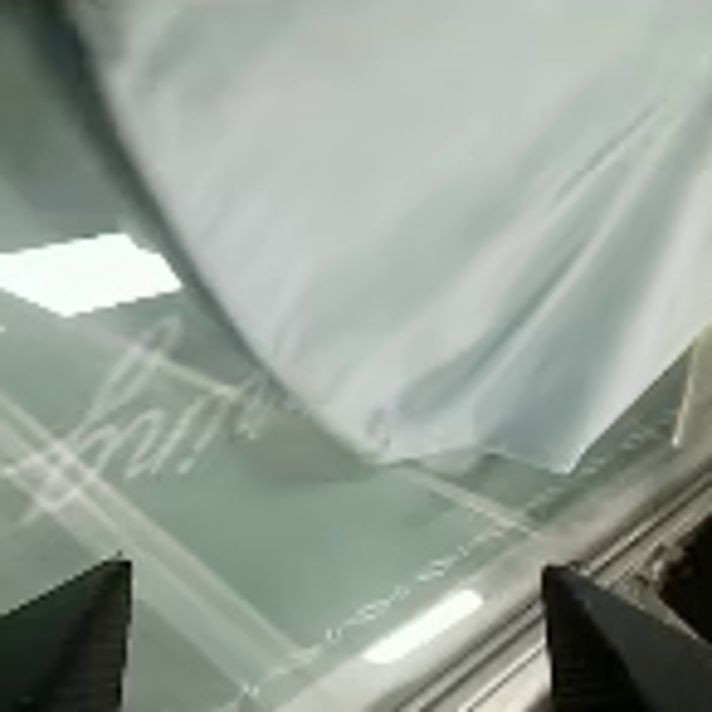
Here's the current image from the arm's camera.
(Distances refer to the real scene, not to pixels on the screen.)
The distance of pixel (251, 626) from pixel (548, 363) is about 4.8 inches.
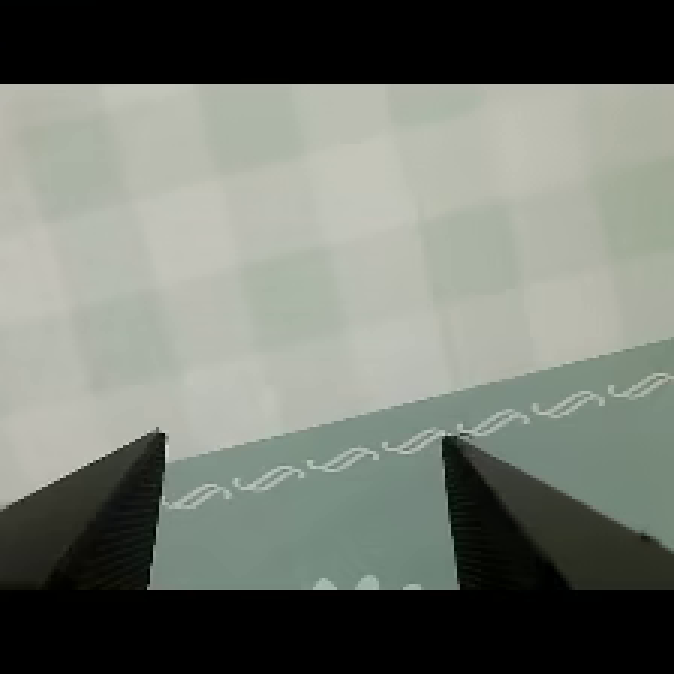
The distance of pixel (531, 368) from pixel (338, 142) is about 5.1 inches.
